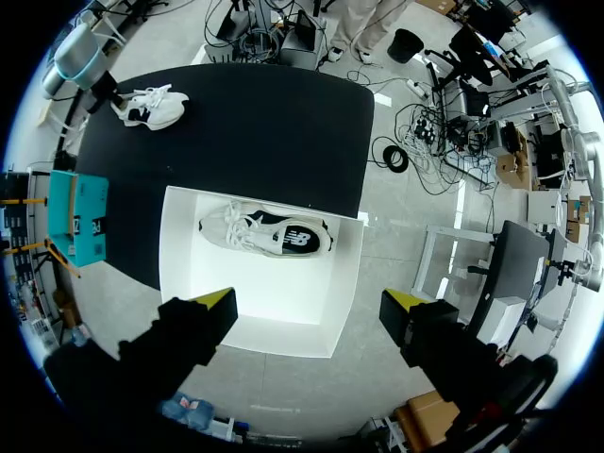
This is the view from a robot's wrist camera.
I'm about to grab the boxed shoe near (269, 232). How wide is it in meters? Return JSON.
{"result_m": 0.082}
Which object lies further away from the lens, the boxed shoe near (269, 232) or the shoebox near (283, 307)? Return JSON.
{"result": "shoebox"}
